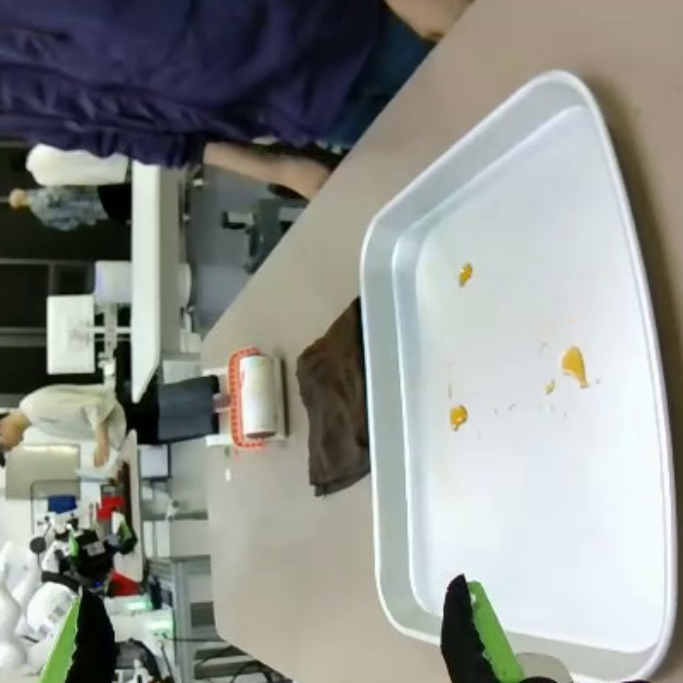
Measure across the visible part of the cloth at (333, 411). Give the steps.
Real span ≈ 17.1 cm
Edge pixels: (328, 331), (338, 490)
Span in pixels = √((338 − 328)² + (490 − 331)²) = 159 px
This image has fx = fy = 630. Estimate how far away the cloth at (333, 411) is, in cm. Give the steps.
Distance from the camera = focal length × real span ÷ span in pixels = 630 × 17.1 ÷ 159 = 67.8 cm
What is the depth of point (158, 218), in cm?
213.3
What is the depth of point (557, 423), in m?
0.354
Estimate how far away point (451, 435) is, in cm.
46.8
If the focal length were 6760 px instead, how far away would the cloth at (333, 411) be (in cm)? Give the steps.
Distance from the camera = focal length × real span ÷ span in pixels = 6760 × 17.1 ÷ 159 = 727.0 cm
